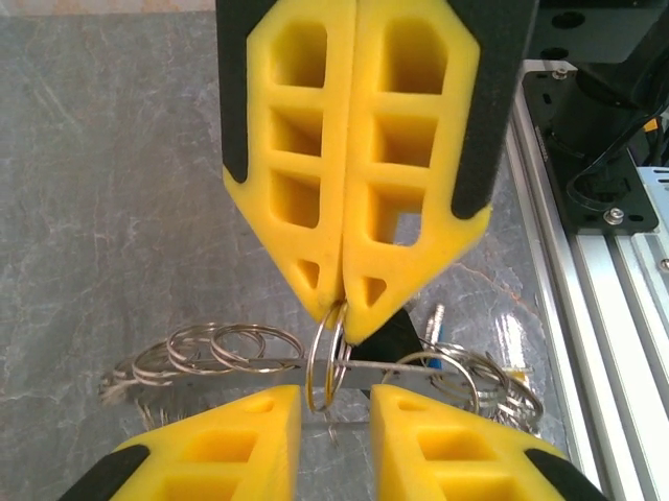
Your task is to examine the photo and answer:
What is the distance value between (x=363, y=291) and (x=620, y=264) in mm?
321

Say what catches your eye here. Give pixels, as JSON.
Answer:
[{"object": "keyring", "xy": [327, 360]}]

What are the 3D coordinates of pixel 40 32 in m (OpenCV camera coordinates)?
(-0.383, -0.290, 0.539)

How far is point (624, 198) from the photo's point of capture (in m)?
0.333

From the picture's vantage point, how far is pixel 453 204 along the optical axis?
0.066 m

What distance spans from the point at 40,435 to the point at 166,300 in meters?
0.118

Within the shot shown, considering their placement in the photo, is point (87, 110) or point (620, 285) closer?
point (620, 285)

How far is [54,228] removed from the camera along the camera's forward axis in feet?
1.196

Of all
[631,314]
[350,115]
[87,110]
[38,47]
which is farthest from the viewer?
[38,47]

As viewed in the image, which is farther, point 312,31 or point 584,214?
point 584,214

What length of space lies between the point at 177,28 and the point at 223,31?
1.795 feet

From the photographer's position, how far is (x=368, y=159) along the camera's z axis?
69mm

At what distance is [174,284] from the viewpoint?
0.327 metres

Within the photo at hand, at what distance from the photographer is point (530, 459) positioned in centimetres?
6.1

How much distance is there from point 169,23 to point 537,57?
55.9 centimetres

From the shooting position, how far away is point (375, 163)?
0.069 meters

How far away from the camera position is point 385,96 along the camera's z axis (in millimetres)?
65

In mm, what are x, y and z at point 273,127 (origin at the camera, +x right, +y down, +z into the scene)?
(-10, -23, 75)
